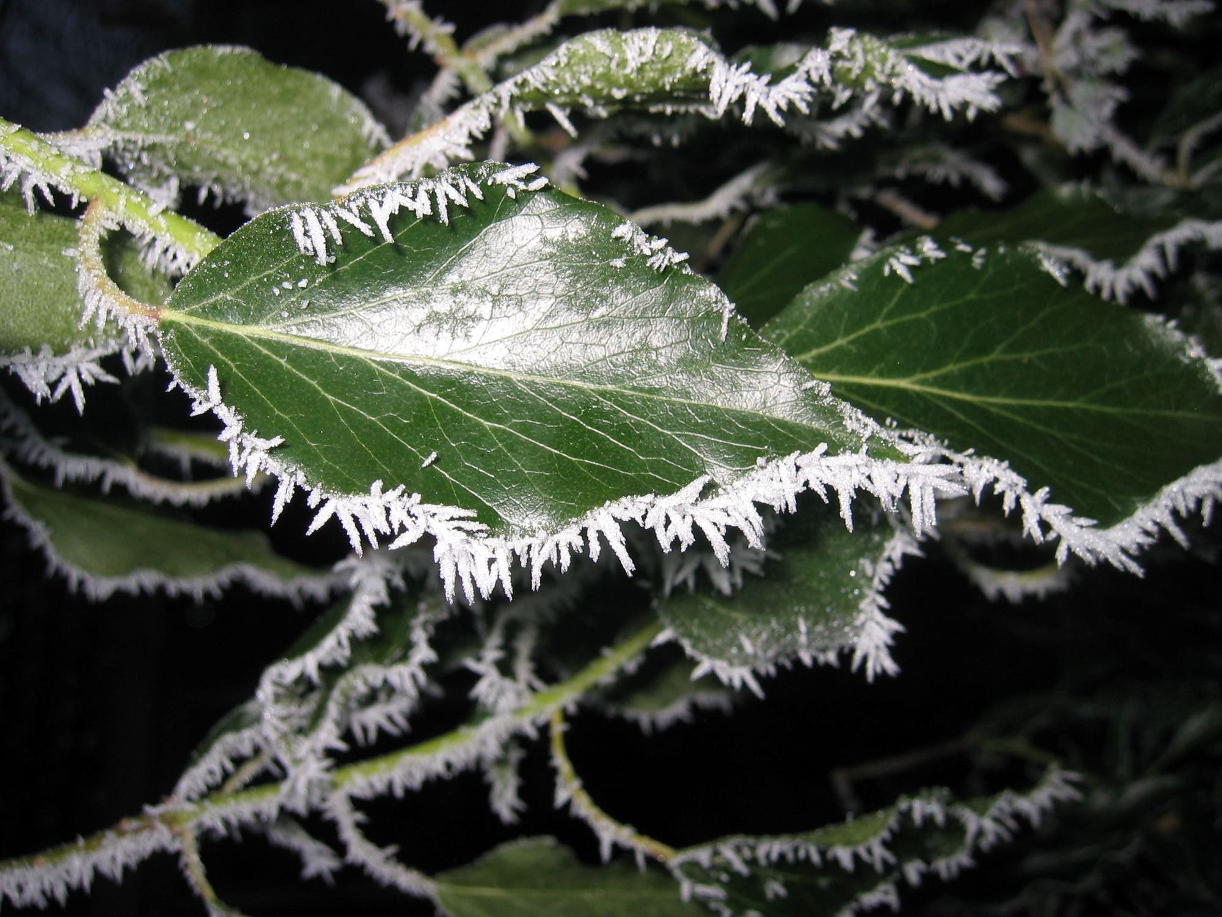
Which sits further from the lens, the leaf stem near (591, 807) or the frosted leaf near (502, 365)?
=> the leaf stem
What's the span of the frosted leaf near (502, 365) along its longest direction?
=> 2.3 inches
